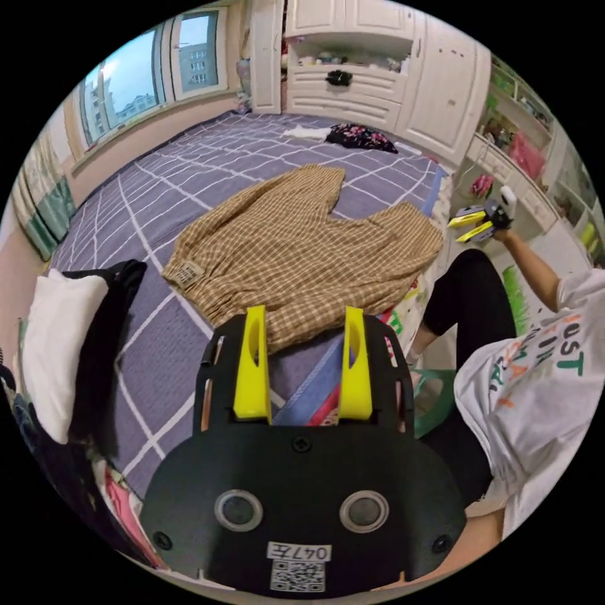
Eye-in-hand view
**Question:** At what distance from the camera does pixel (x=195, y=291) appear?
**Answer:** 23.3 centimeters

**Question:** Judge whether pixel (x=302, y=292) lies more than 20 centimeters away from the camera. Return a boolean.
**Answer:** True

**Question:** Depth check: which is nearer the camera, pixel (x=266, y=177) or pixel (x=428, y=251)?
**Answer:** Pixel (x=428, y=251)

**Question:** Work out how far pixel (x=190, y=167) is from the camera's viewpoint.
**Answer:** 51.5 centimeters

